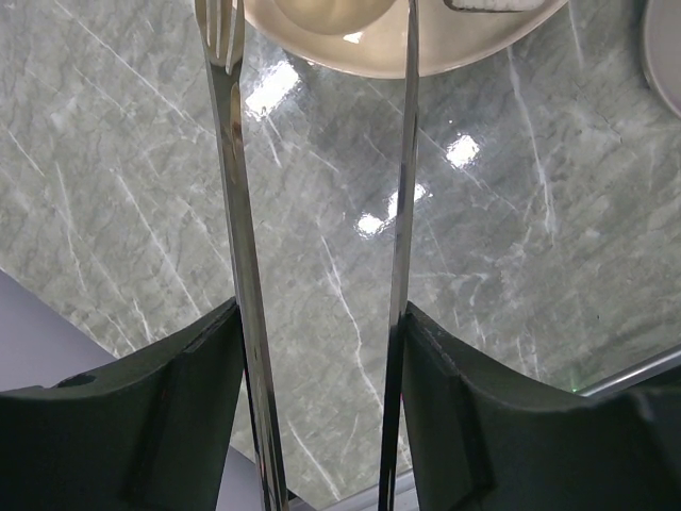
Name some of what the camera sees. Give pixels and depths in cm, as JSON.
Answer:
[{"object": "pink plate", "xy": [427, 48], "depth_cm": 19.5}]

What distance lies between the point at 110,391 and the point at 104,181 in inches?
9.10

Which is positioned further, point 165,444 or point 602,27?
point 602,27

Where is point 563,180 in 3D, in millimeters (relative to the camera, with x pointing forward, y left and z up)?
(225, -122, 42)

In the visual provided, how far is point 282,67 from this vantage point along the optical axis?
21.6 centimetres

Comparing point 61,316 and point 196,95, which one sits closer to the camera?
point 196,95

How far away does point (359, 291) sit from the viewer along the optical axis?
0.273 m

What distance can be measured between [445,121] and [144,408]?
199 millimetres

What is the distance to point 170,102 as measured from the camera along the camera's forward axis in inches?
9.10

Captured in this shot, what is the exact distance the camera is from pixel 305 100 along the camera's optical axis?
22.2 cm

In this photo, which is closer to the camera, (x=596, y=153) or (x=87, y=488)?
(x=87, y=488)

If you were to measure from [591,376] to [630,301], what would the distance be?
62 millimetres

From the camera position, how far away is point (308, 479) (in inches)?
14.65

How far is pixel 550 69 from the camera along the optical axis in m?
0.202

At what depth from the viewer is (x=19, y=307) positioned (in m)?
0.321

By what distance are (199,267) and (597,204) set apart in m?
0.245

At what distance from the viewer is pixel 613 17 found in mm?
189

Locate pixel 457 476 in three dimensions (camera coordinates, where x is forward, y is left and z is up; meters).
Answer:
(0.074, -0.021, -0.039)
